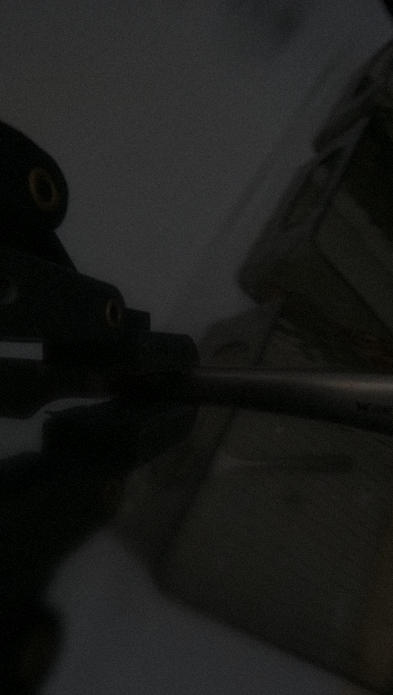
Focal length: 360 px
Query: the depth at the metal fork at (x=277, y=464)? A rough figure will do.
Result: 0.26 meters
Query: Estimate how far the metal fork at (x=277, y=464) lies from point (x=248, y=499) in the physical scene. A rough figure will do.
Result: 0.03 meters
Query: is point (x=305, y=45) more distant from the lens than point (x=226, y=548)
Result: yes
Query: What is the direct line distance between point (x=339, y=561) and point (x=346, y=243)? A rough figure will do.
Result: 0.28 meters
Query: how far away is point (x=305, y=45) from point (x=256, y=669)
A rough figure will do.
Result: 0.54 meters
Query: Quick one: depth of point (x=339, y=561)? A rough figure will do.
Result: 0.28 meters
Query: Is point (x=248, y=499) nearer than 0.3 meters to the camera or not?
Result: yes
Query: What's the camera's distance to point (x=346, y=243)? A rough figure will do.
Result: 0.35 meters
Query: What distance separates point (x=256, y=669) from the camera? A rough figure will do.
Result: 0.23 meters
